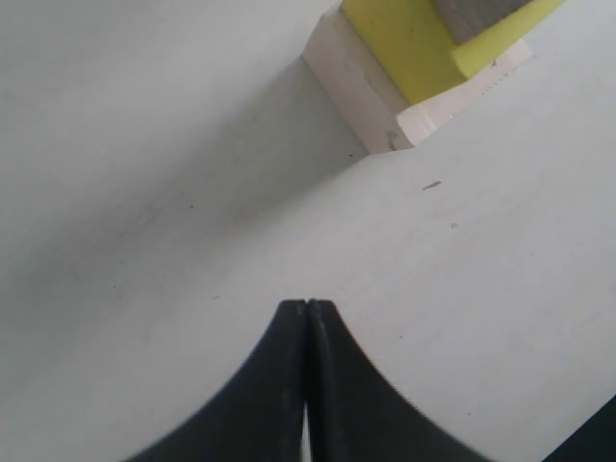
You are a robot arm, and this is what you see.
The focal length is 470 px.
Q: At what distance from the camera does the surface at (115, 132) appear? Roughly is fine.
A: 293 mm, roughly.
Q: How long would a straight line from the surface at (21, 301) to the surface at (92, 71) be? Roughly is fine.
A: They're about 146 mm apart.
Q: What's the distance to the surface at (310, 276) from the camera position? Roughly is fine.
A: Its depth is about 317 mm.
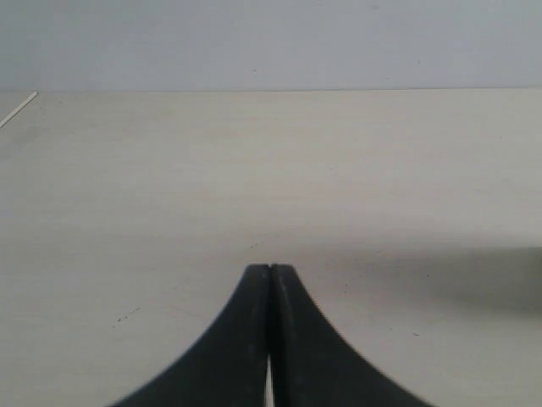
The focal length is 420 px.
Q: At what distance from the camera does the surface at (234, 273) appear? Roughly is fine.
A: 351 mm, roughly.
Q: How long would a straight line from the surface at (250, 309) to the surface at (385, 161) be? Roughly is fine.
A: They're about 429 mm apart.
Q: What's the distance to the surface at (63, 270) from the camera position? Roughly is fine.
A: Its depth is about 357 mm.
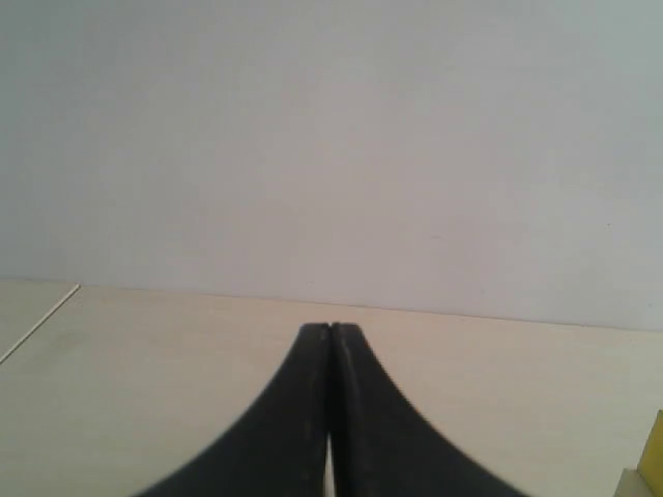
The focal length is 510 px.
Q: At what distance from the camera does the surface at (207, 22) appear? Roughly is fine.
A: 607 mm, roughly.
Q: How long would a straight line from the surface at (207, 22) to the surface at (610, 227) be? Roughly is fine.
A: They're about 588 mm apart.
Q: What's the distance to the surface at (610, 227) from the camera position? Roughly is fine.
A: Its depth is about 703 mm.
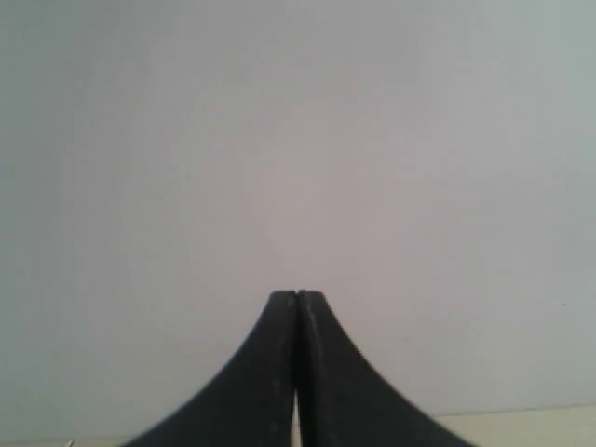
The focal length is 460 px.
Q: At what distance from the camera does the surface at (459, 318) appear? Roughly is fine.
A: 672 mm, roughly.
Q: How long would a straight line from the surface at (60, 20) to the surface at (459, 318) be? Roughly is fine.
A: They're about 671 mm apart.
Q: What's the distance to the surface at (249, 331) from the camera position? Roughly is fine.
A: Its depth is about 669 mm.
